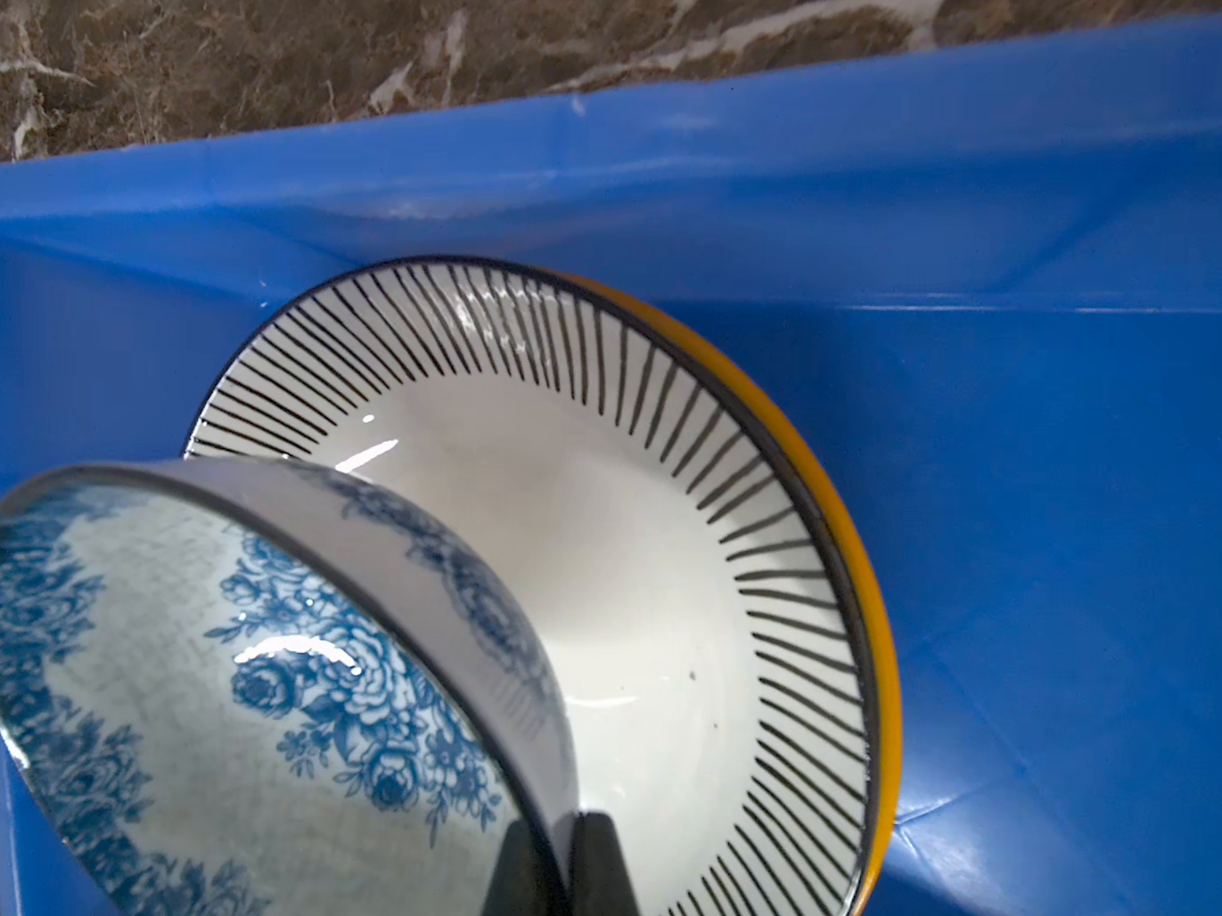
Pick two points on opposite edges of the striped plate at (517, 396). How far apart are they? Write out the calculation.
Actual span: about 16.7 cm
Edges: (348, 274), (870, 885)
Apparent span = sqrt((870 - 348)^2 + (885 - 274)^2) = 804 px
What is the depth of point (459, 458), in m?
0.171
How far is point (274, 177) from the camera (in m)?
0.111
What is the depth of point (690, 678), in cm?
15.7
